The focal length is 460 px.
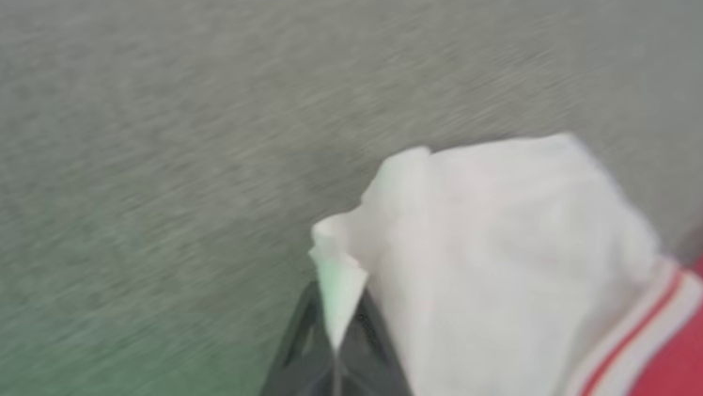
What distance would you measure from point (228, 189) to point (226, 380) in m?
0.052

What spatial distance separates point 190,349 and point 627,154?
0.601 ft

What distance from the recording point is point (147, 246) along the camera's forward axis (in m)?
0.120

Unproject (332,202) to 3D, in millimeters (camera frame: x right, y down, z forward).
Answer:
(-6, 1, 139)

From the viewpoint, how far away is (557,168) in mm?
166

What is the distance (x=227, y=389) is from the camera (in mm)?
116

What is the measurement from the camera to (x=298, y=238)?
0.133 metres

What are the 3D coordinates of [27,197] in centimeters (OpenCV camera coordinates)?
(-8.1, 0.0, 11.3)

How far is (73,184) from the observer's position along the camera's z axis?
0.117 meters

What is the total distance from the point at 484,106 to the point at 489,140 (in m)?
0.013

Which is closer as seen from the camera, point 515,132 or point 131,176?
point 131,176

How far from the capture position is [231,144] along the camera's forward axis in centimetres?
13.4

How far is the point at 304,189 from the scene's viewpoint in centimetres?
13.8

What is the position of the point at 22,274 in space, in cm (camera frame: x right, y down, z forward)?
(-8.0, 1.9, 10.9)

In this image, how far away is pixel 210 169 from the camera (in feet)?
0.429

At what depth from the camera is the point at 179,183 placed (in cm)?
12.7

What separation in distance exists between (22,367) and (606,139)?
0.693ft

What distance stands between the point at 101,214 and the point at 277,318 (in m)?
0.054

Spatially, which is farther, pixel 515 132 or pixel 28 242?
pixel 515 132

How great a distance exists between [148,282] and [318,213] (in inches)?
1.98
